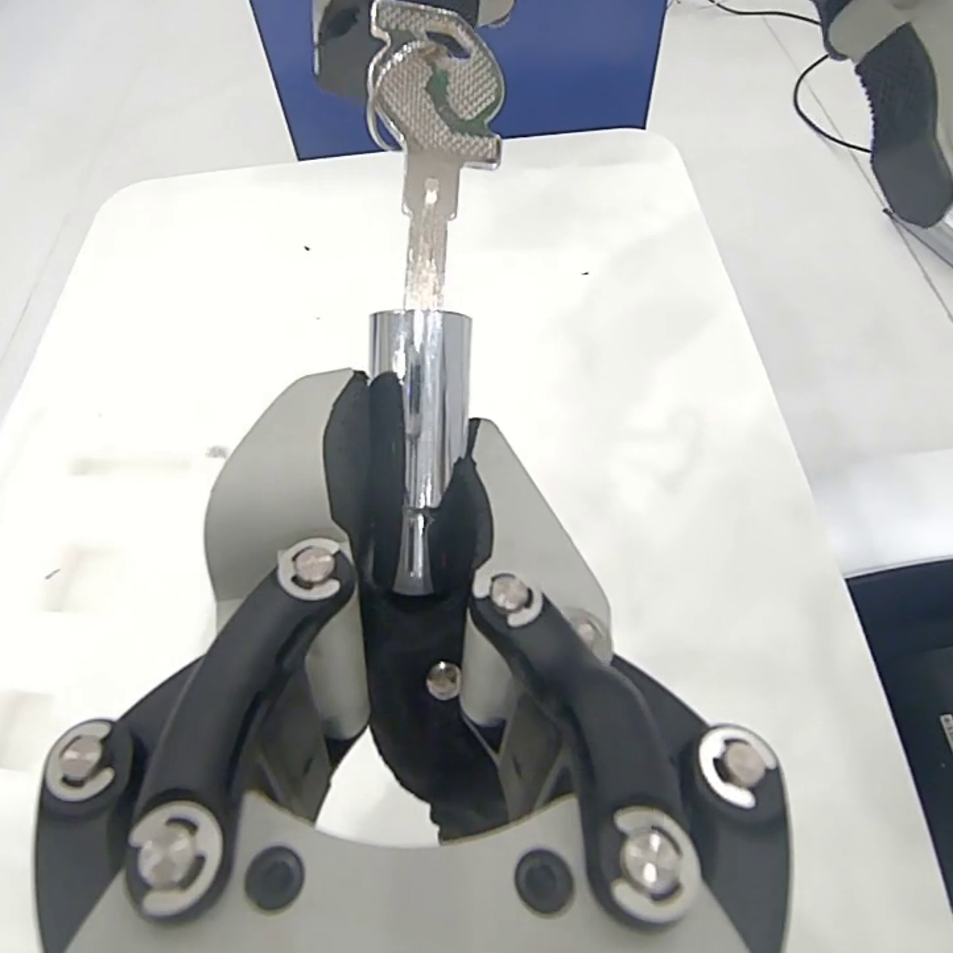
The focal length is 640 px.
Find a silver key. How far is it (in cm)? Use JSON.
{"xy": [437, 87], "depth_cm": 11.4}
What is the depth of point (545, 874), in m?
0.062
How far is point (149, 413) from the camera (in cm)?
46.2
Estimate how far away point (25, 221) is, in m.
1.701
